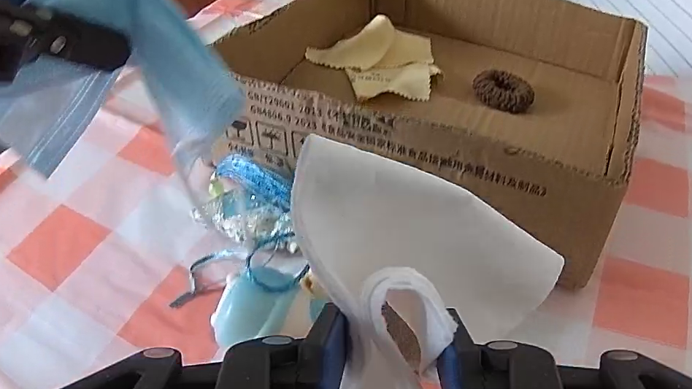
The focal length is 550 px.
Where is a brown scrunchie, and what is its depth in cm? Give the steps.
Position in the image: (505, 91)
Endpoints: (472, 82), (534, 99)
Apparent size = sqrt((534 - 472)^2 + (99 - 82)^2) = 64 px
Real size: about 4.7 cm
Depth = focal length * real size / apparent size = 550 * 4.7 / 64 = 40.4 cm
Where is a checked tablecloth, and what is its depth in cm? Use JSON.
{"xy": [45, 248], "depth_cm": 28.6}
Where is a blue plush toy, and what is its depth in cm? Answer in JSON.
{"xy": [250, 303], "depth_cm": 21.6}
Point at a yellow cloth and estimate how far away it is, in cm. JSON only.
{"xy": [381, 58], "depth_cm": 41.9}
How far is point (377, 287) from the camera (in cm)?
13.6
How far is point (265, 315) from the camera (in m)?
0.214
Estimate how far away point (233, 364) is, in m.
0.092
